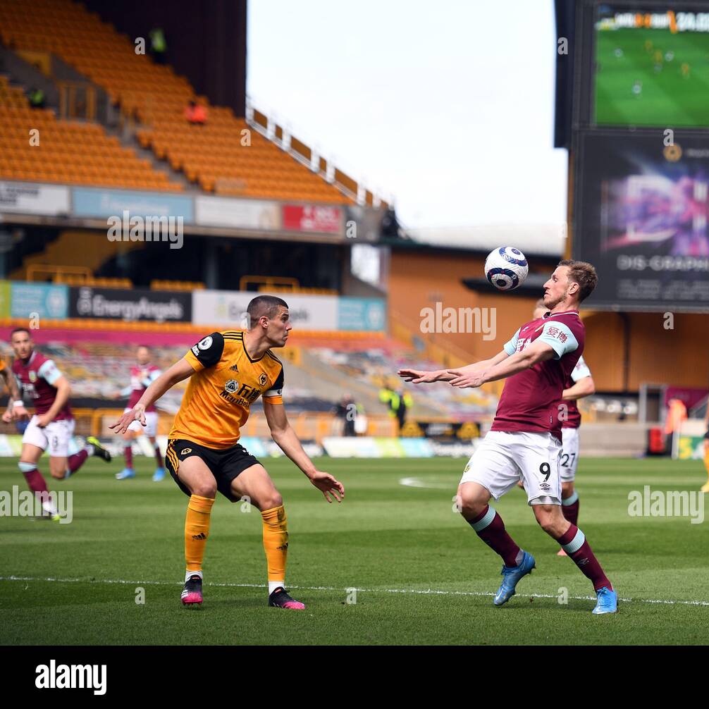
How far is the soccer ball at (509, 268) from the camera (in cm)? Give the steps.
Opposite edges: (506, 245), (506, 291)
True size ≈ 30.3 cm
Size in the image = 291 - 245 = 46 px
Focal length ≈ 1230 px
Distance = focal length * true size / size in the image = 1230 * 30.3 / 46 = 810.2 cm
